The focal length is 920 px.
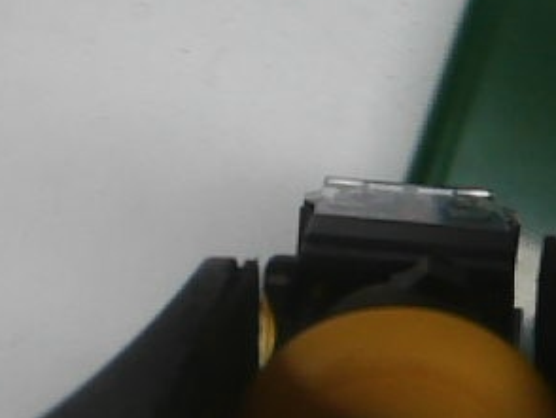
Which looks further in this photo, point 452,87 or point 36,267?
point 36,267

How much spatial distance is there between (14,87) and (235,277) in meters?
0.212

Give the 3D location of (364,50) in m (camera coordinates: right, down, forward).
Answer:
(0.028, -0.052, 0.299)

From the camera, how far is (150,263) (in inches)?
11.97

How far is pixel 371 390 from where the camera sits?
0.331ft

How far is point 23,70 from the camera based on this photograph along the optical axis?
0.310 meters

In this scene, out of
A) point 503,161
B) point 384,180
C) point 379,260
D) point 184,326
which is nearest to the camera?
point 184,326

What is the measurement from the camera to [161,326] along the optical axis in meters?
0.105

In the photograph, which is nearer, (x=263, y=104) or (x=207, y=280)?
(x=207, y=280)

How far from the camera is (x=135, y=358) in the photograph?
0.097m

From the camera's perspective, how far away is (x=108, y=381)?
0.093 metres

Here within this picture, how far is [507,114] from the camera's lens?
8.92 inches

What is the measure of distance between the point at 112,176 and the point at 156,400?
0.734 ft

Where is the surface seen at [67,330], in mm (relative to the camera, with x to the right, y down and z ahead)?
(-64, 37, 306)

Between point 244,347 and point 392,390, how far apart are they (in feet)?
0.081

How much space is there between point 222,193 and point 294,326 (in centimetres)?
17.3

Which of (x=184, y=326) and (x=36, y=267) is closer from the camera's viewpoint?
(x=184, y=326)

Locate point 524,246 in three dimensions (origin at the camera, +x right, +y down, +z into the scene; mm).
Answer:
(61, 10, 225)

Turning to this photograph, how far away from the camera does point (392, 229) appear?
0.413 feet

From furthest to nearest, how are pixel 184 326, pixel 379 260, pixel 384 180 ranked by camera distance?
pixel 384 180 → pixel 379 260 → pixel 184 326

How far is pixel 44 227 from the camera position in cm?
30.8

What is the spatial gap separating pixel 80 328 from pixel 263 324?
0.182 m
